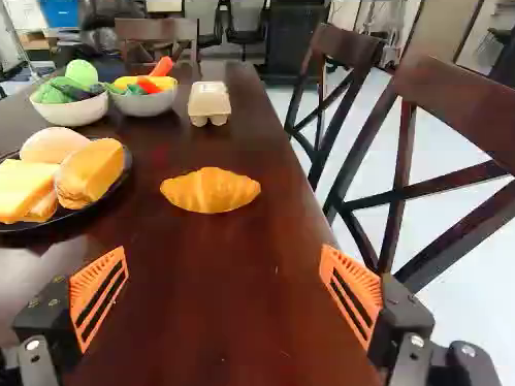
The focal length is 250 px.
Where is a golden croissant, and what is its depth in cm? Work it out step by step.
Pixel: (210, 189)
Endpoints: (160, 190), (260, 190)
Size in pixels = 260 - 160 = 100 px
Real size ≈ 14.7 cm
Depth = focal length × real size / size in pixels = 250 × 14.7 / 100 = 36.8 cm
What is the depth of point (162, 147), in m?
0.508
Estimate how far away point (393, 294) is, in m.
0.120
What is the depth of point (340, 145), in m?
1.975
